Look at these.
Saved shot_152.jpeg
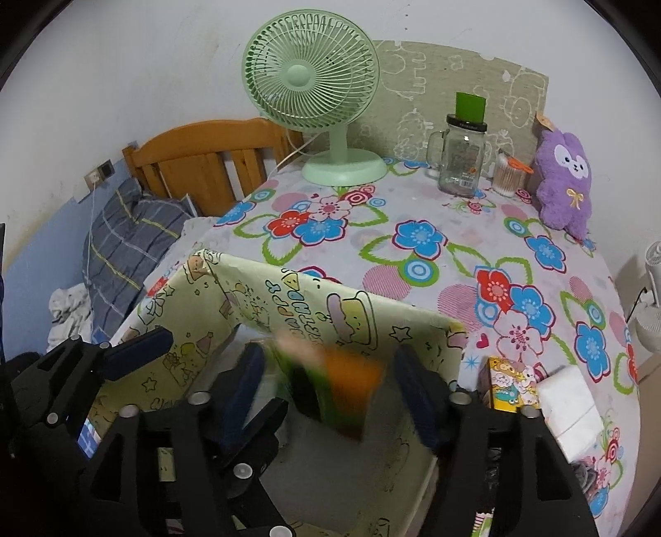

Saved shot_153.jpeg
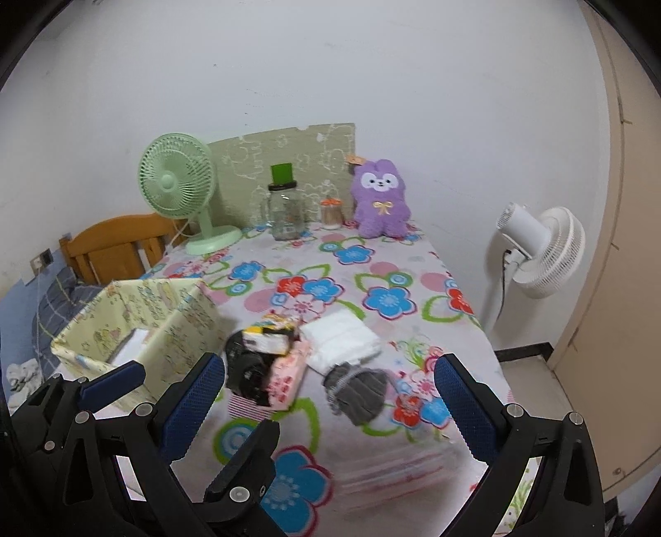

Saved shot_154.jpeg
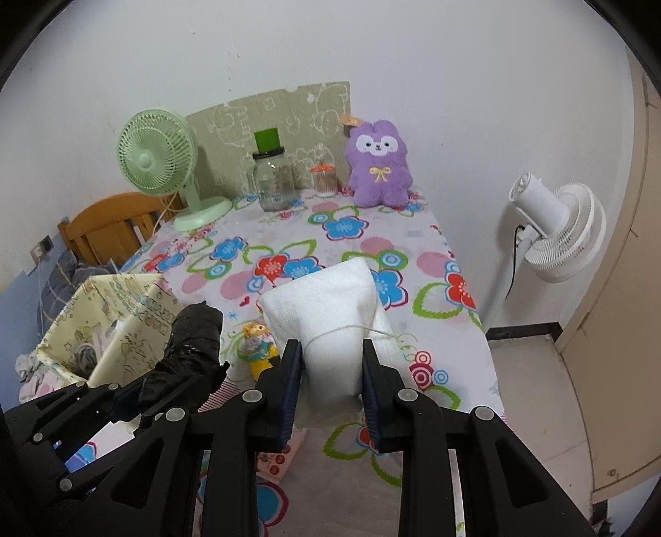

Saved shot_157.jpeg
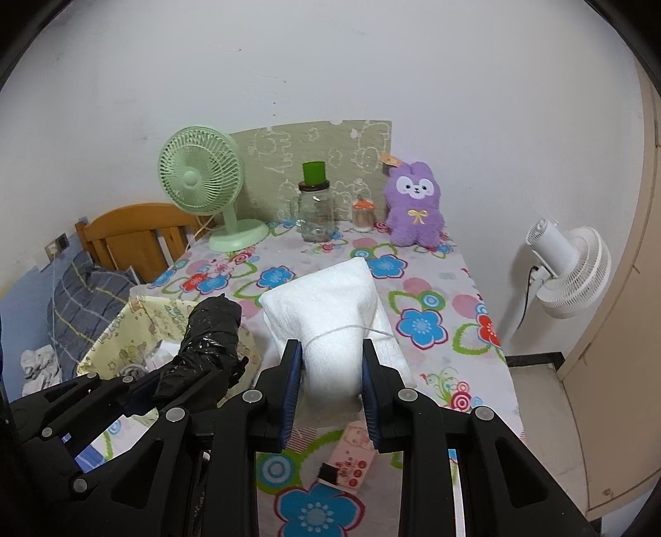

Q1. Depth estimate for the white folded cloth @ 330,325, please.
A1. 10.9 centimeters

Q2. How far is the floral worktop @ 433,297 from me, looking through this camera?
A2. 41.4 centimeters

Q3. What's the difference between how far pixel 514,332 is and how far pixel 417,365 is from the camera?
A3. 55.4 centimeters

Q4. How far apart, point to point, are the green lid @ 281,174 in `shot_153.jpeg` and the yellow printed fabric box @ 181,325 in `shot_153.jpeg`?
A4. 44.0 centimeters

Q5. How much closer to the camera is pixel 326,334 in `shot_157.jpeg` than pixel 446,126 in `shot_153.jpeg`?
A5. 44.9 centimeters

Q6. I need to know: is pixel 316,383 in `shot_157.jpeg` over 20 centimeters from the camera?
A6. no

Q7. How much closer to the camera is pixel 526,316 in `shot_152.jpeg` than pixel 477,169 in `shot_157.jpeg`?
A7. 33.1 centimeters

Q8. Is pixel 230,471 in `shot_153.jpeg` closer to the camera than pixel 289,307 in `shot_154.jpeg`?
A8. yes

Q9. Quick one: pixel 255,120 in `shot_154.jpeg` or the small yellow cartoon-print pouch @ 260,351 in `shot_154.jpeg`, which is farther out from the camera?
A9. pixel 255,120 in `shot_154.jpeg`

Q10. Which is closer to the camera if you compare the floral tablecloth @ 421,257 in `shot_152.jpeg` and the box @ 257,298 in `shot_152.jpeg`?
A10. the box

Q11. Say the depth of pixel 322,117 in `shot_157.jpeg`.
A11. 55.0 centimeters

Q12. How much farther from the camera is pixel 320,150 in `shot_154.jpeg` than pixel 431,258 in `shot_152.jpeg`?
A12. 29.2 centimeters

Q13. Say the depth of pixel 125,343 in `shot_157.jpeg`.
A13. 27.3 centimeters

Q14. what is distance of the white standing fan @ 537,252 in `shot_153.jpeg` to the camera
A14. 51.5 centimeters

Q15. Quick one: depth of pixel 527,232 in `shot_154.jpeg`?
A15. 48.3 centimeters

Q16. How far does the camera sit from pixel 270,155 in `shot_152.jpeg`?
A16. 63.8 centimeters

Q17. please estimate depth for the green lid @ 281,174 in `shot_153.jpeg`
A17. 54.5 centimeters

